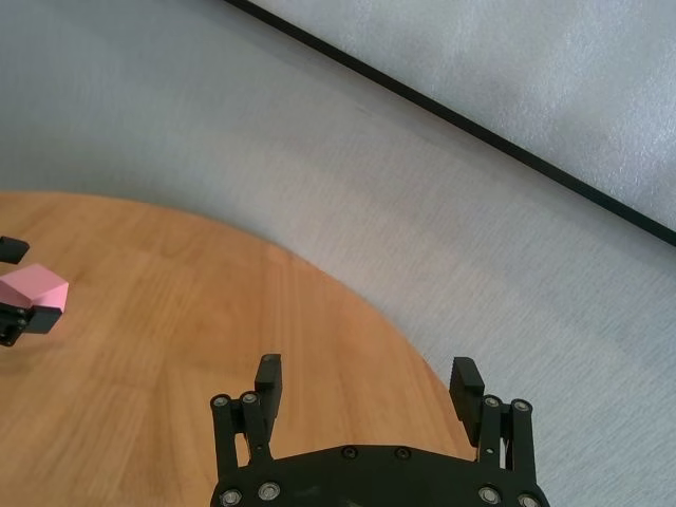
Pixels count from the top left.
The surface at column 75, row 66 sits 591 mm from the camera.
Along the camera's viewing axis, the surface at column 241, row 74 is 509 mm out.
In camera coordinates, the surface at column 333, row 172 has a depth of 508 mm.
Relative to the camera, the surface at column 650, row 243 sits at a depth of 415 mm.
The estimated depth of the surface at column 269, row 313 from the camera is 436 mm.
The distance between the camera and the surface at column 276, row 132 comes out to 518 mm.
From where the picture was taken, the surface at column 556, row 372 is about 489 mm away.
